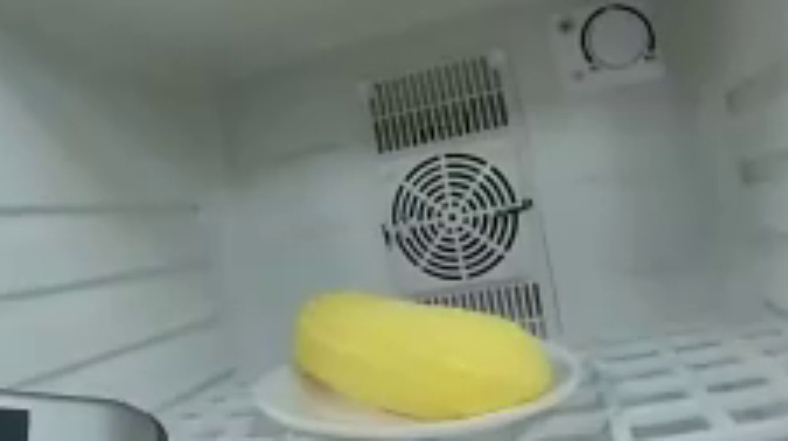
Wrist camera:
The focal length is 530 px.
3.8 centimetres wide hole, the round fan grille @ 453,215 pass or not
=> No
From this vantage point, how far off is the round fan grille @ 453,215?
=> Estimated at 33.7 centimetres.
